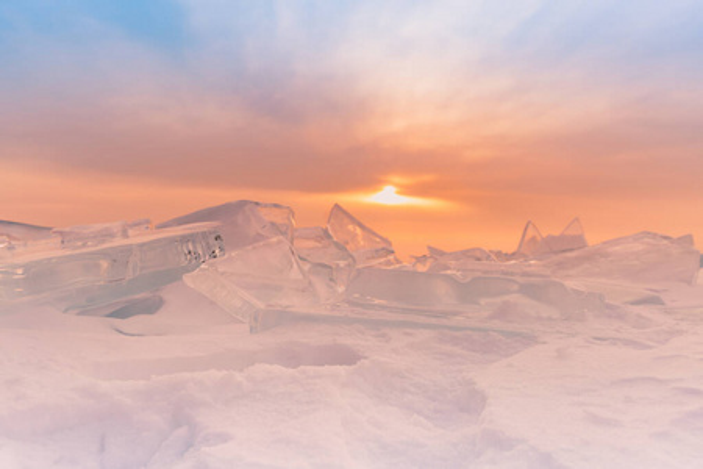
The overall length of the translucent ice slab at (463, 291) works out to 3.3 feet.
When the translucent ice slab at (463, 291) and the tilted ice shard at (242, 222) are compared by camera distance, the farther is the tilted ice shard.
